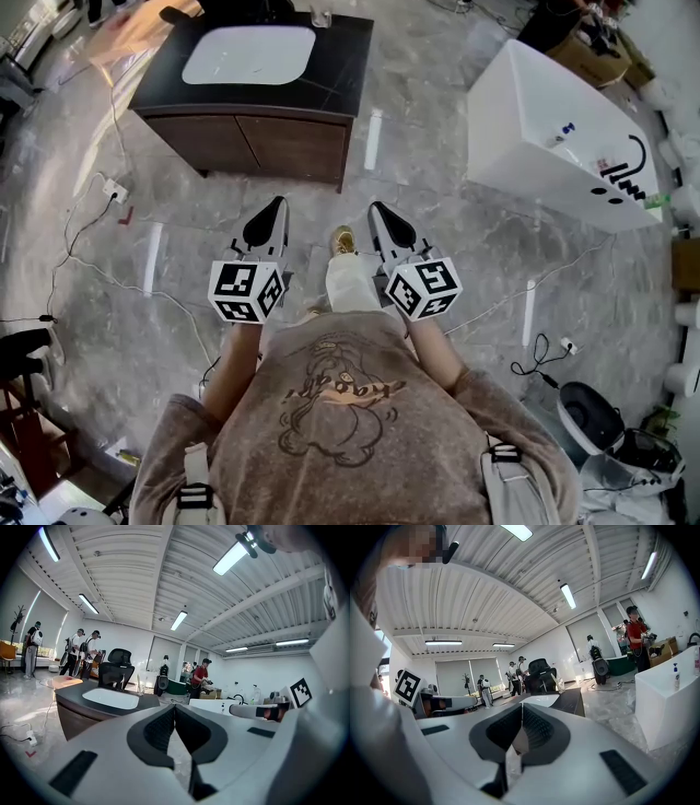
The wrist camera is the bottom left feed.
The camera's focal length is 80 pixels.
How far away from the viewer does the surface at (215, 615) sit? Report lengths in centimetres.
213 centimeters
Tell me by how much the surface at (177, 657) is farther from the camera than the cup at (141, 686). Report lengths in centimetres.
361 centimeters
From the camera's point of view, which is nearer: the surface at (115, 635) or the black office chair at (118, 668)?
The black office chair at (118, 668)
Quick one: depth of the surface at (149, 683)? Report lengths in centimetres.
339 centimeters
